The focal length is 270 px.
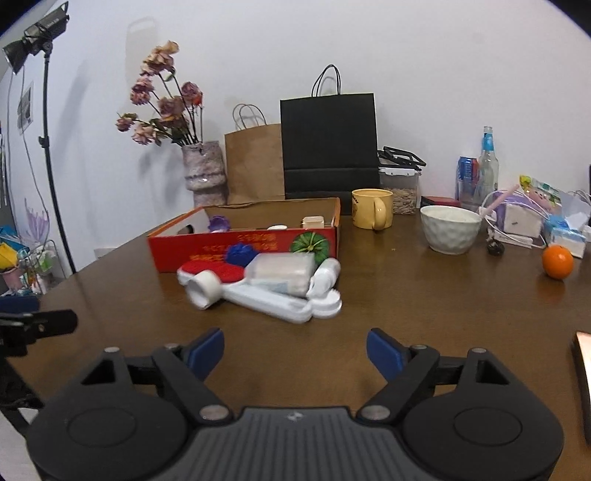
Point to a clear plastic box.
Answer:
(283, 272)

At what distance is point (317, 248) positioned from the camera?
1.302ft

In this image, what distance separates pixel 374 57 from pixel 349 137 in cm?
29.4

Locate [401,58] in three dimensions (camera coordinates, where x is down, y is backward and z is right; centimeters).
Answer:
(-60.0, -57.9, 30.1)

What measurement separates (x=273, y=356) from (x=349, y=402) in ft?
0.297

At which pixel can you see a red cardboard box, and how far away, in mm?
(226, 243), 415 mm

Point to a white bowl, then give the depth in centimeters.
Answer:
[451, 229], 40.2 centimeters

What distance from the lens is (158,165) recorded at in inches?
36.77

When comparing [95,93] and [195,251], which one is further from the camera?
[95,93]

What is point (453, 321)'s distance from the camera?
27.5cm

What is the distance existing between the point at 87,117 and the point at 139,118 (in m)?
0.431

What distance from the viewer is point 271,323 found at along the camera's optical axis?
0.308 m

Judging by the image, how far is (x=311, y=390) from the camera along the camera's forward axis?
0.216 meters

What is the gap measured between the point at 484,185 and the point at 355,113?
40.5cm

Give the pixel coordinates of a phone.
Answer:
(584, 381)

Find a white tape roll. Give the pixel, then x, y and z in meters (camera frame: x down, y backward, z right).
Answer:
[205, 291], at (0.029, -0.325, -0.112)

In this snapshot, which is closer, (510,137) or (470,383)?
(470,383)

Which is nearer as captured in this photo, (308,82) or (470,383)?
(470,383)

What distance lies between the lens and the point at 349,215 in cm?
71.1

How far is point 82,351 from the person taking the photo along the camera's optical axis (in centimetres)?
26.1

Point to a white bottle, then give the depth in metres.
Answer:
(325,278), 0.325 metres

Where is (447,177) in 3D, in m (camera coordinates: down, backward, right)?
(-0.266, -0.701, 0.450)

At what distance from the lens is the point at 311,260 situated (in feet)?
1.192
